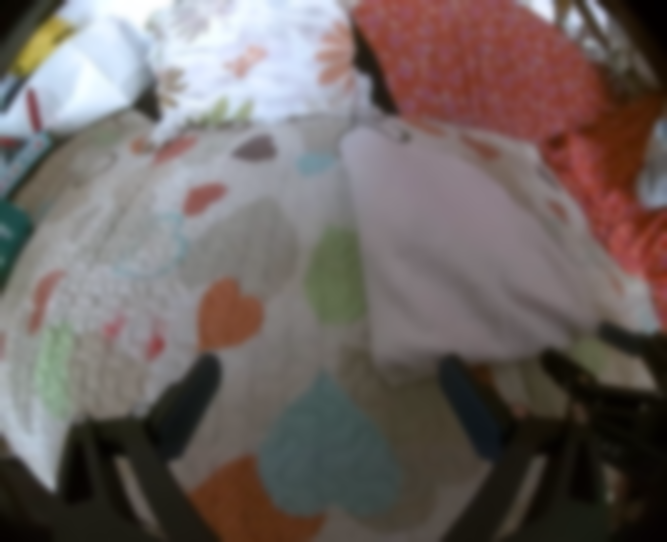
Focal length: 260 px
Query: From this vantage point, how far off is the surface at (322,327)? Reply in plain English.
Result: That's 176 mm.
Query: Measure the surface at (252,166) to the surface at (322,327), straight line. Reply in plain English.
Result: Close to 247 mm.
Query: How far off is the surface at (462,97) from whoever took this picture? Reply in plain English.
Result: 410 mm.
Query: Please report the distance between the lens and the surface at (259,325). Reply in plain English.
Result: That's 175 mm.
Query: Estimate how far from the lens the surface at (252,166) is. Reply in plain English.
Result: Roughly 307 mm.
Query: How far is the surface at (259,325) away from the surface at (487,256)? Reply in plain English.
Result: I get 171 mm.
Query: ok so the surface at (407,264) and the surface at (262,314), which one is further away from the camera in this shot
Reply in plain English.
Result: Probably the surface at (262,314).
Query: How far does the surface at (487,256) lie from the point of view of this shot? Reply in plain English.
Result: 159 mm from the camera.
